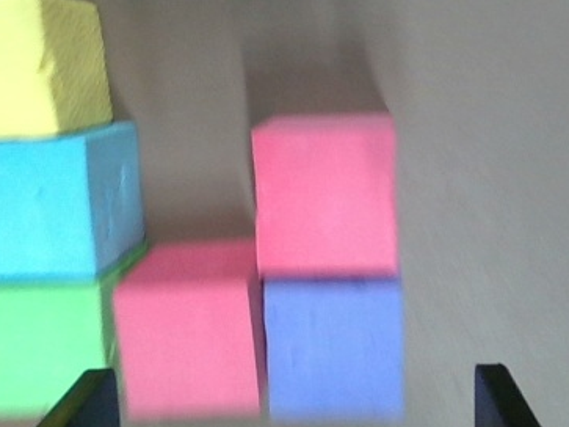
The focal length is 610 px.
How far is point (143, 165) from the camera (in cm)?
31.3
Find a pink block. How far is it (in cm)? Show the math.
Location: (325, 173)
Edges: (257, 198), (393, 194)
Span in pixels = √((393 - 257)² + (198 - 194)²) = 136 px
Physical span ≈ 5.7 cm
Depth = focal length · physical span / span in pixels = 610 · 5.7 / 136 = 25.6 cm
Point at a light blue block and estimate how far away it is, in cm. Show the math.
Location: (49, 204)
Edges: (43, 140), (61, 280)
Span in pixels = √((61 - 43)² + (280 - 140)²) = 141 px
Physical span ≈ 6.1 cm
Depth = focal length · physical span / span in pixels = 610 · 6.1 / 141 = 26.4 cm
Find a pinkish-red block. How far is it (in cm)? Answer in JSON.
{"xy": [188, 322], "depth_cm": 26.1}
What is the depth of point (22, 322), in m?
0.266
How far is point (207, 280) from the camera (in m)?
0.267
